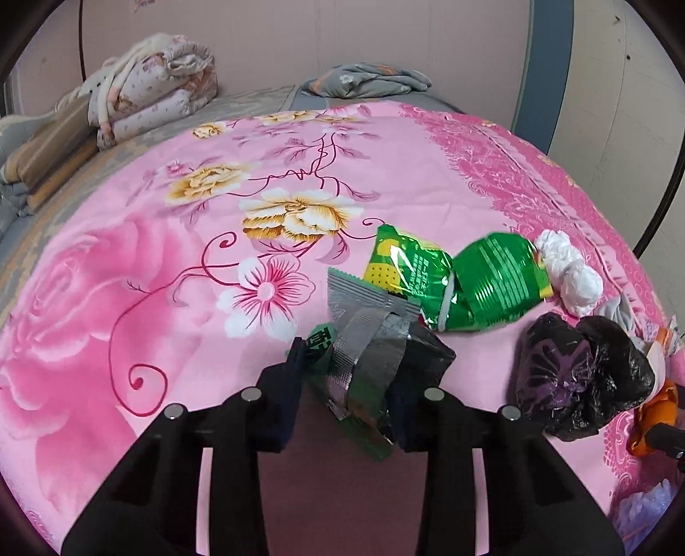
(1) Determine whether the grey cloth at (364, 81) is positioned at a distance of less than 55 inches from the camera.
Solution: Yes
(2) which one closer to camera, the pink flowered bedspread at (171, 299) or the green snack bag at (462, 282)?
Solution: From the camera's viewpoint, the closer of the pink flowered bedspread at (171, 299) and the green snack bag at (462, 282) is the green snack bag.
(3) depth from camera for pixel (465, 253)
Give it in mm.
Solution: Relative to the camera, pixel (465, 253) sits at a depth of 124 millimetres.
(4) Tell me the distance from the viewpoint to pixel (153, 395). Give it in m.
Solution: The camera sees pixel (153, 395) at a depth of 0.108 metres.
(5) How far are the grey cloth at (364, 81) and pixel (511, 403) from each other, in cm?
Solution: Between the grey cloth at (364, 81) and pixel (511, 403), the distance is 100.6 centimetres.
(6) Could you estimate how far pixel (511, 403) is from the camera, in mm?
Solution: The distance between the lens and pixel (511, 403) is 108 millimetres.
